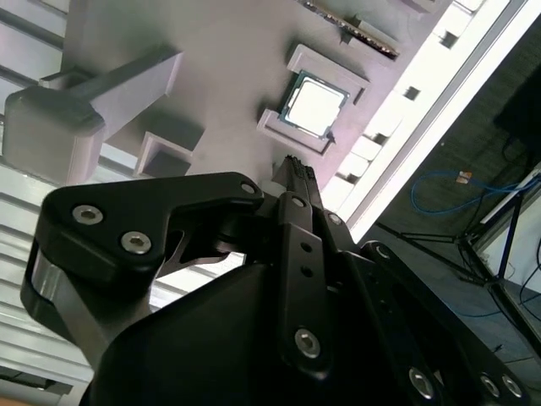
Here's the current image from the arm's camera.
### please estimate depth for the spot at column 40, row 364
452 millimeters.

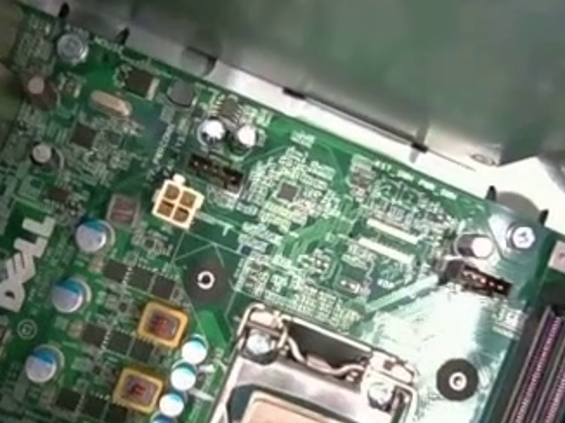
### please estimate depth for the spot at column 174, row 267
184 millimeters.

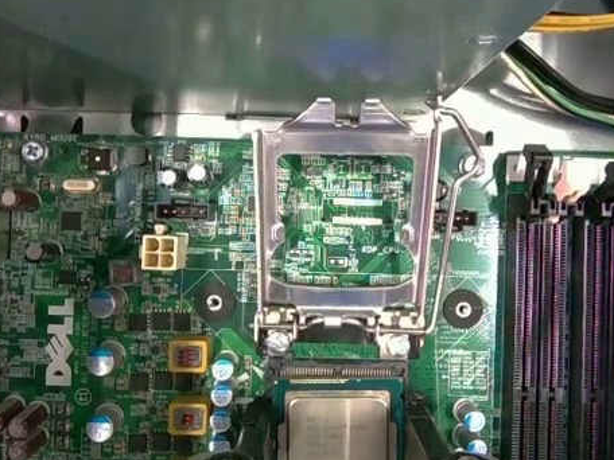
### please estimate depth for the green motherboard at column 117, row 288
160 millimeters.

